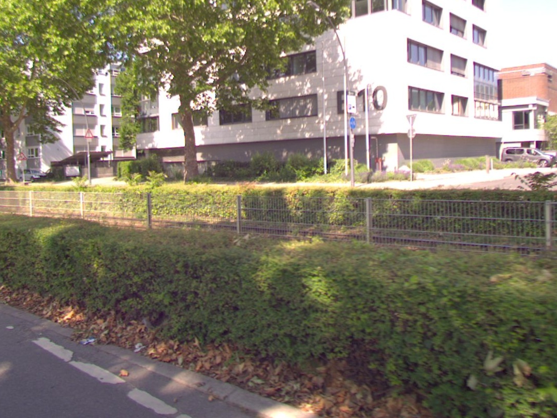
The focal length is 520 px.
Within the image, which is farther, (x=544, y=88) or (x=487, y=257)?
(x=544, y=88)

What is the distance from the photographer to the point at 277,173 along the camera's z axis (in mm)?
32489

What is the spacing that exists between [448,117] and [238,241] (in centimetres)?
3635

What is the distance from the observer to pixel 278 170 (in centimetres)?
3425

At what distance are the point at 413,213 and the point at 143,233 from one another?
5340mm

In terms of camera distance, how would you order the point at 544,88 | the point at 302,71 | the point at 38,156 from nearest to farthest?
the point at 302,71, the point at 544,88, the point at 38,156

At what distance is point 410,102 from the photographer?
122 feet

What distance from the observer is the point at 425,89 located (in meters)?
38.7

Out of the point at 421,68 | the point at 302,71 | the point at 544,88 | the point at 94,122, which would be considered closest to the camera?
the point at 421,68

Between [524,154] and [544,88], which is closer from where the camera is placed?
[524,154]

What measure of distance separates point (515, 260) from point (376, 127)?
97.5 ft

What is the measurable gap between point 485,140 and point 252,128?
2289 cm

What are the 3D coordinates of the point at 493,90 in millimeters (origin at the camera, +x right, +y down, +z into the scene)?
(21252, -11364, 50935)

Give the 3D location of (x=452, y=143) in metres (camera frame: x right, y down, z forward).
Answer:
(14.59, -5.35, 43.48)

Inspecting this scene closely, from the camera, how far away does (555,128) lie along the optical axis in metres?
57.4

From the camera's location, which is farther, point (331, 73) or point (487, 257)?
point (331, 73)

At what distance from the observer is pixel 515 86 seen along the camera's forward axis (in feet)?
202

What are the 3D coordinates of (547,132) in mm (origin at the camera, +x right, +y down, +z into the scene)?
(29916, -8340, 57834)

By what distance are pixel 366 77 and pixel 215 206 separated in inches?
998

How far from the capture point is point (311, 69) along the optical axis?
42577 millimetres

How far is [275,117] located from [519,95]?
32534mm

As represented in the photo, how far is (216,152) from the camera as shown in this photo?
155ft

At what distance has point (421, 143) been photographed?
38.8m
